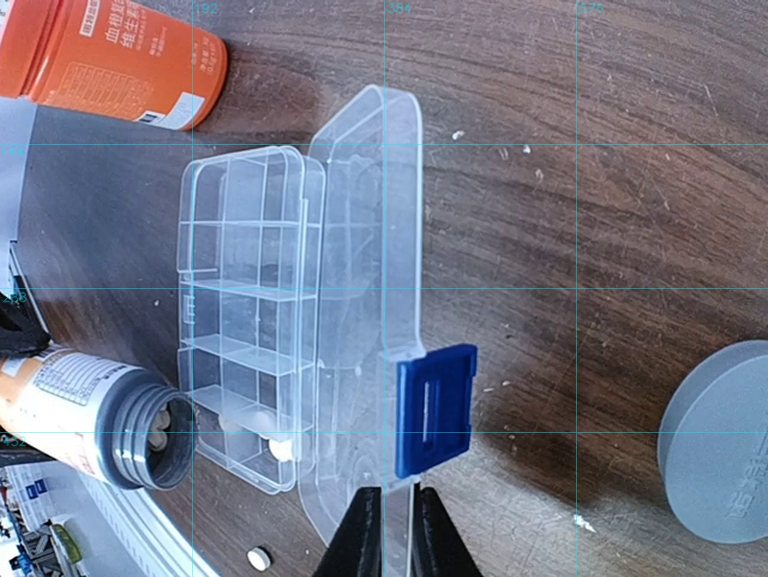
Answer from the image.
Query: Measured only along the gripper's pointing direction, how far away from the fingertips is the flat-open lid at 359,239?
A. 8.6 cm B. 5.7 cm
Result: B
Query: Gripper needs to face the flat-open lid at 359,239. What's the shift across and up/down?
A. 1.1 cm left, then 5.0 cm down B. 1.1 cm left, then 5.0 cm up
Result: B
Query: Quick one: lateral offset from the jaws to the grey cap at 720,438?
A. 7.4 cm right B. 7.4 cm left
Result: A
